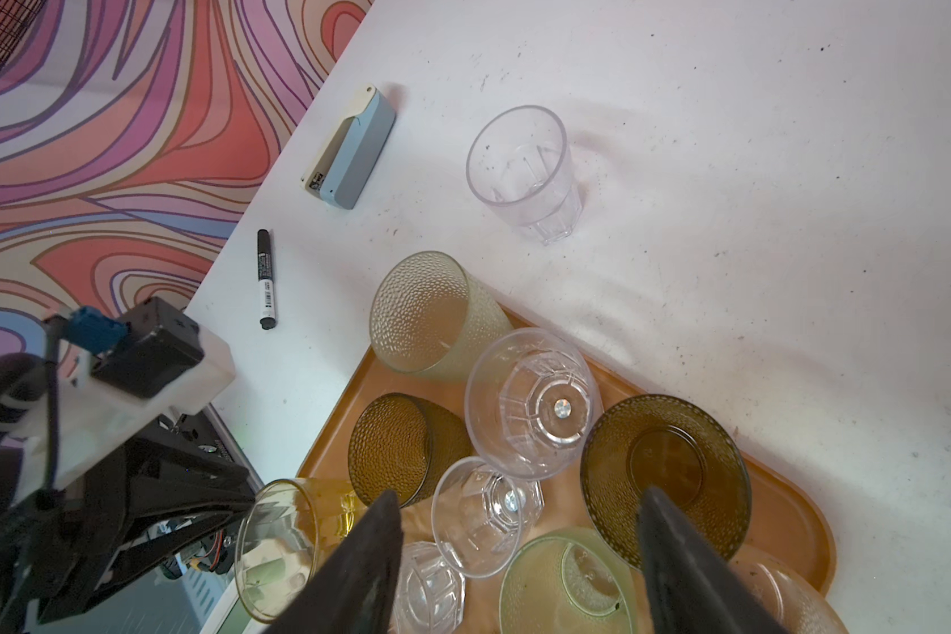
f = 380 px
Give the sideways, vertical and forward/back distances from the fingertips to the tray at (x=790, y=528).
[A] left by 172 mm, down by 137 mm and forward by 83 mm [B] right by 172 mm, up by 137 mm and forward by 83 mm [C] left by 172 mm, up by 137 mm and forward by 83 mm [D] right by 172 mm, down by 137 mm and forward by 83 mm
D

